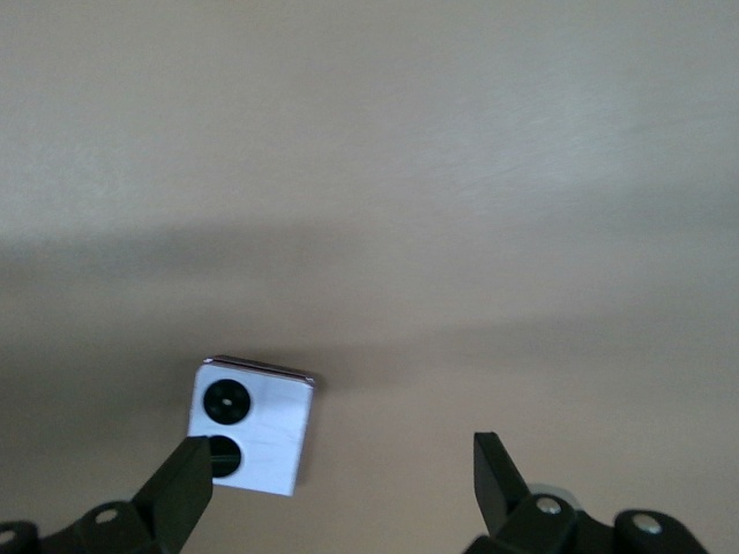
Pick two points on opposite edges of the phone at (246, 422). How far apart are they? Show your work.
Real size ≈ 8.6 cm
Edges: (234, 488), (258, 365)
Apparent size = √((258 − 234)² + (488 − 365)²) = 125 px
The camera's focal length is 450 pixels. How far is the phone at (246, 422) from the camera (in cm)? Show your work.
Depth = focal length × real size ÷ apparent size = 450 × 8.6 ÷ 125 = 31.0 cm
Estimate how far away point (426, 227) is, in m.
0.290
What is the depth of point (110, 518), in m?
0.102
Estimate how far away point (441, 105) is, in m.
0.277
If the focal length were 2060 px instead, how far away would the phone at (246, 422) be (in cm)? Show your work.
Depth = focal length × real size ÷ apparent size = 2060 × 8.6 ÷ 125 = 141.7 cm
